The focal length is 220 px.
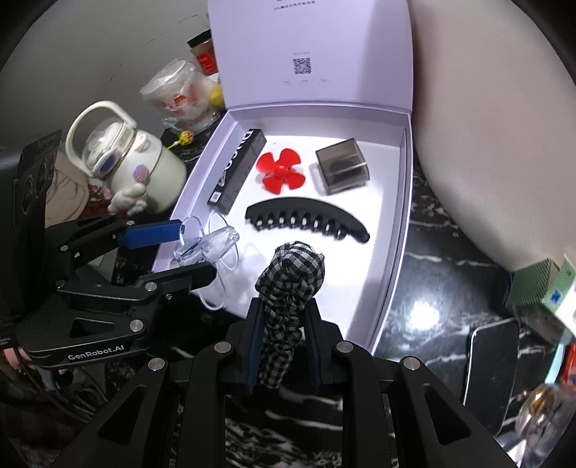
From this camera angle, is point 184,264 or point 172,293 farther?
point 184,264

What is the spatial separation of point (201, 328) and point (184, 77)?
0.358 m

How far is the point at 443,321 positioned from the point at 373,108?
0.217 metres

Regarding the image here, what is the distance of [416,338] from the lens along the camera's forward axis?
164mm

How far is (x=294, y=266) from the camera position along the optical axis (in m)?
0.106

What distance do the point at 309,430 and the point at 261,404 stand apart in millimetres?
57

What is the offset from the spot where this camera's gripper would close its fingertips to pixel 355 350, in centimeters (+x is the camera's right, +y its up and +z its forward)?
(2.5, -0.1, -5.8)

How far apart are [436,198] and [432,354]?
15.7cm

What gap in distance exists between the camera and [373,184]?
0.214 metres

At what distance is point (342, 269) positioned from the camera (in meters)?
0.202

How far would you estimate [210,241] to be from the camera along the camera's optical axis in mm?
144

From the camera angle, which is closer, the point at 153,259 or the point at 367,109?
the point at 367,109

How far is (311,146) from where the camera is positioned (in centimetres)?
25.2

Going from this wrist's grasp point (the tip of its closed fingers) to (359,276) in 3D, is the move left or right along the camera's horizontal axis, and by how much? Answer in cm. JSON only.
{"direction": "right", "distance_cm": 6.8}

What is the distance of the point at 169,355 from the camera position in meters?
0.237

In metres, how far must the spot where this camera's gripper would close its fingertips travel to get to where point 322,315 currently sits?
0.080

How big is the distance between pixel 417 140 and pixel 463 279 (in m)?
0.153

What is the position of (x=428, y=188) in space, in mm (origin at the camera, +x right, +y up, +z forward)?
(156, 62, 198)

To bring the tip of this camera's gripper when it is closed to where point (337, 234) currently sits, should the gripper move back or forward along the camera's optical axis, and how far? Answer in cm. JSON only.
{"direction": "forward", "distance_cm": 7.6}

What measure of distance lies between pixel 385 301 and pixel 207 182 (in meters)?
0.230

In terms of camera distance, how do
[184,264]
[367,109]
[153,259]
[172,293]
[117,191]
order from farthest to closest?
[153,259], [117,191], [367,109], [184,264], [172,293]

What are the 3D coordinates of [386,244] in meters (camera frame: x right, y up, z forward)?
(0.096, 0.001, 0.194)

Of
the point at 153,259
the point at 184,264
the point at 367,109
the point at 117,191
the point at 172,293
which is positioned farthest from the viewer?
the point at 153,259

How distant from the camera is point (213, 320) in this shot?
9.13 inches

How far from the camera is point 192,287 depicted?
135mm

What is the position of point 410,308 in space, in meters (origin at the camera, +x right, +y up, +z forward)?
(0.115, -0.057, 0.174)
